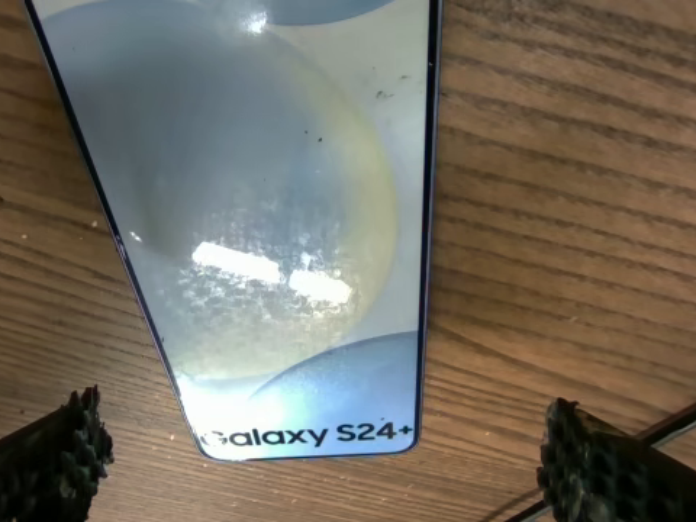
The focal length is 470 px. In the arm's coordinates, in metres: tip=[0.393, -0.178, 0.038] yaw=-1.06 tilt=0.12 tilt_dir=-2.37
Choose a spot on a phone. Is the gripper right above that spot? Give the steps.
Phone: pixel (250, 103)
Spot straight below the gripper: (320, 312)
Error right in the picture ≈ -0.014 m
Error up in the picture ≈ 0.055 m
Picture right, in the arm's axes = (cos(yaw), sin(yaw)) = (cos(-1.06), sin(-1.06)) = (0.489, -0.872)
Picture up, in the arm's axes = (-sin(yaw), cos(yaw)) = (0.872, 0.489)
Move = error right × picture right + error up × picture up = -0.014 × (0.489, -0.872) + 0.055 × (0.872, 0.489) = (0.041, 0.039) m
New position = tip + move = (0.393, -0.178) + (0.041, 0.039) = (0.434, -0.139) m
Length of the move = √(0.041² + 0.039²) = 0.057 m
Lined up (within 0.02 m)? 0.057 ≥ 0.02, so no
